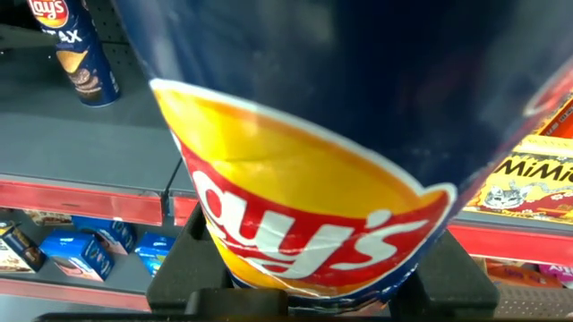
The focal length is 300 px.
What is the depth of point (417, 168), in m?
0.05
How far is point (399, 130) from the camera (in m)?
0.04
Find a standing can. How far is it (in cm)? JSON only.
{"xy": [76, 45], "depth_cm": 45.3}
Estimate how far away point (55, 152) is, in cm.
41.4
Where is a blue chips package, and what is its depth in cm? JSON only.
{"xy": [313, 179], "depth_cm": 4.7}
